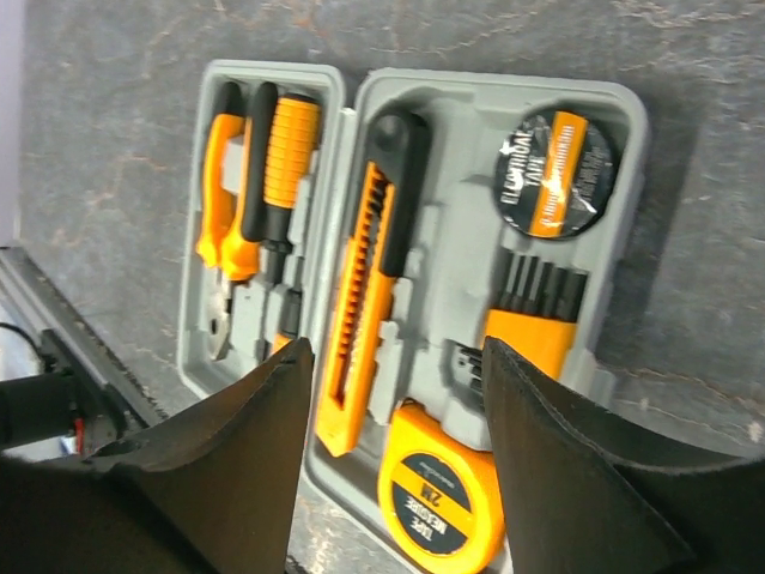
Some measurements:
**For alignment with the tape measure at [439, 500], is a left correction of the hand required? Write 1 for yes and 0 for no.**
0

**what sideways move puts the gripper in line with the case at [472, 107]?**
right: 2.9 centimeters

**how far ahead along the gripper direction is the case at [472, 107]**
10.5 centimeters

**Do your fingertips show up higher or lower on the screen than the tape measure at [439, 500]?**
higher

